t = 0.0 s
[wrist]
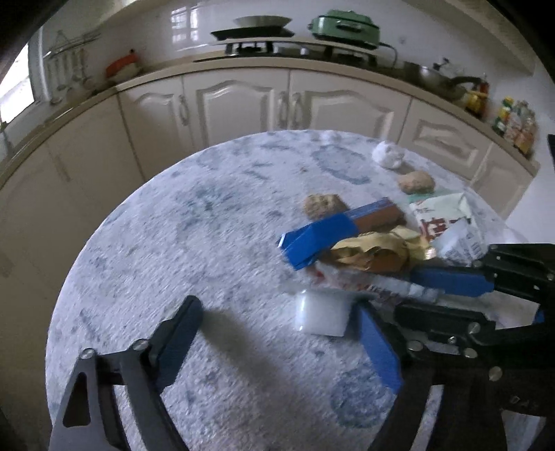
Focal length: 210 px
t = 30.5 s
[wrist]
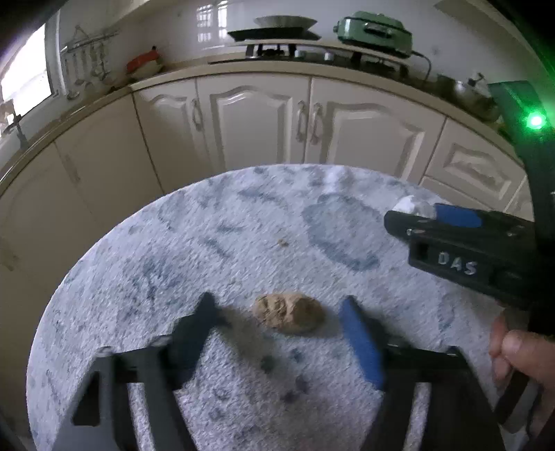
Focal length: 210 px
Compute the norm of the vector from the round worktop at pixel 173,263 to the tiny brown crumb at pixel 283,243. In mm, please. That's roughly 74 millimeters.
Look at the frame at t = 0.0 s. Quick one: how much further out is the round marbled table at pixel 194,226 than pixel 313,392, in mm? Just about 70 millimeters.
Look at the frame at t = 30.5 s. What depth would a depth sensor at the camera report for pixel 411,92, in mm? Approximately 375 millimeters.
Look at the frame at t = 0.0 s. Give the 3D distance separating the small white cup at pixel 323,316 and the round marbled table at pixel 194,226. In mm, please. Just about 116 millimeters.
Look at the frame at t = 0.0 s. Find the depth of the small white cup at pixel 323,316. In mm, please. 110 millimeters.
